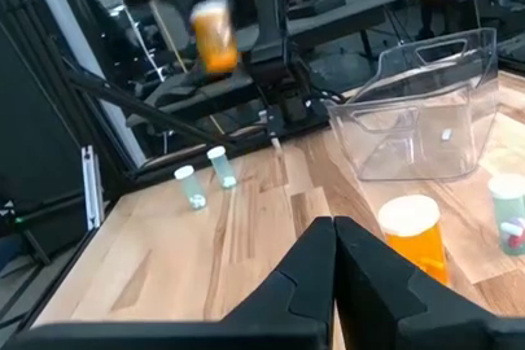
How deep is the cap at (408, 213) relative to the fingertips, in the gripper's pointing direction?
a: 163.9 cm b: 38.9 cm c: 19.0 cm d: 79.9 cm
c

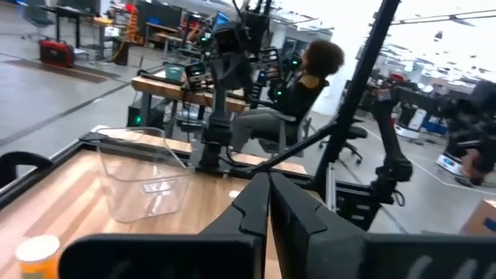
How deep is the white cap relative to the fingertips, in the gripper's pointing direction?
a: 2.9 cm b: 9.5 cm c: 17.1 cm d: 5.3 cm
c

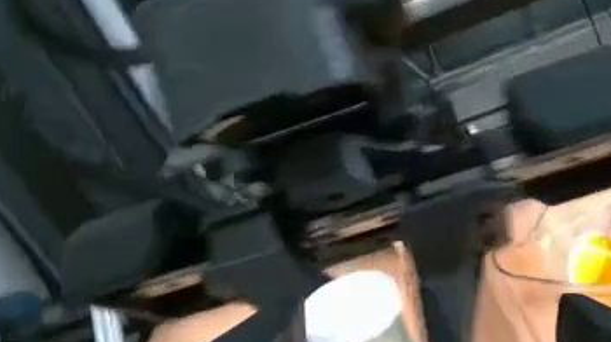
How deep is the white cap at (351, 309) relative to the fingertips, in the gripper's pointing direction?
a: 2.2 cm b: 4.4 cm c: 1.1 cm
b

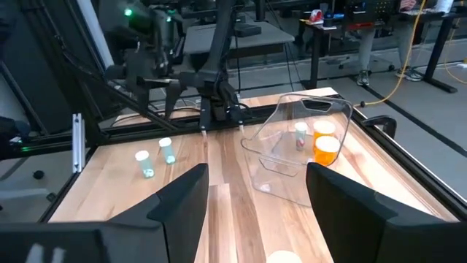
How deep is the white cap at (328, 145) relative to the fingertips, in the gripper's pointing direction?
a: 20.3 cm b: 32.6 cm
b

